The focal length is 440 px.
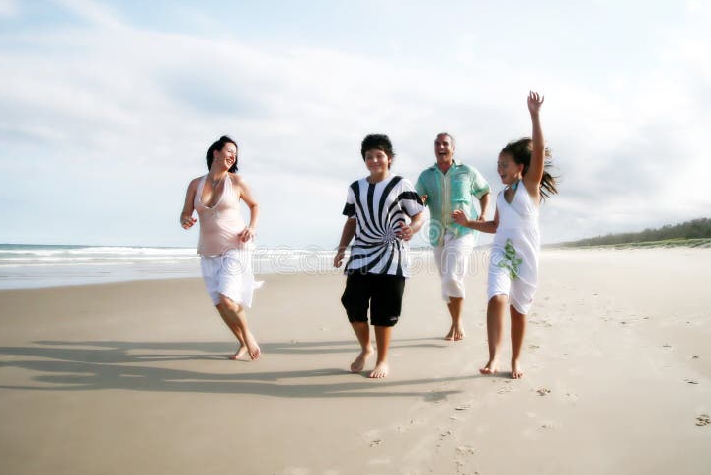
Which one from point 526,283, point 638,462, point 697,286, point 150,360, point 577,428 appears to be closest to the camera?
point 638,462

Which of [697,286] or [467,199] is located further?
[697,286]

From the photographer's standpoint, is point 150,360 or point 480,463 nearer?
point 480,463

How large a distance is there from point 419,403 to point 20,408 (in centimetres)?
261

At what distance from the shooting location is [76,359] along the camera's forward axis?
4.08m

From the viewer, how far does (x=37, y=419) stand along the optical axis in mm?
2731

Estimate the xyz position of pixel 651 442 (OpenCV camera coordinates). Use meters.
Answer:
(1.55, 1.07, 2.22)

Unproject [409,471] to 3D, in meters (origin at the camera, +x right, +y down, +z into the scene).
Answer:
(0.25, 1.10, 2.04)

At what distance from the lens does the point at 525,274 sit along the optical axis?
3358 millimetres

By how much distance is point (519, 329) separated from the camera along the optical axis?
11.0 feet

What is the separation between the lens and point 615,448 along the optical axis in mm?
2175

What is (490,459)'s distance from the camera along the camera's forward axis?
2.12 m

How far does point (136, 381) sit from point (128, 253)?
2374 cm

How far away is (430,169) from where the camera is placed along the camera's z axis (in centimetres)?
494

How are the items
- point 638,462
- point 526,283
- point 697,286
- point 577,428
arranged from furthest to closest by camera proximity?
point 697,286
point 526,283
point 577,428
point 638,462

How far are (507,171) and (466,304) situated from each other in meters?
3.87

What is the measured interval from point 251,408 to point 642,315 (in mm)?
4831

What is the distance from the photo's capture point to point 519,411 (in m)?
2.66

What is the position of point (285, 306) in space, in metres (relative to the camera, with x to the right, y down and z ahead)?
(-1.11, 1.11, 7.06)

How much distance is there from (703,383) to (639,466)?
1444 mm

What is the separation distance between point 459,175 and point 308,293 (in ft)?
15.6

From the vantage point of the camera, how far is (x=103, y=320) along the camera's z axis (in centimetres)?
588

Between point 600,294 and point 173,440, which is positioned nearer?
point 173,440
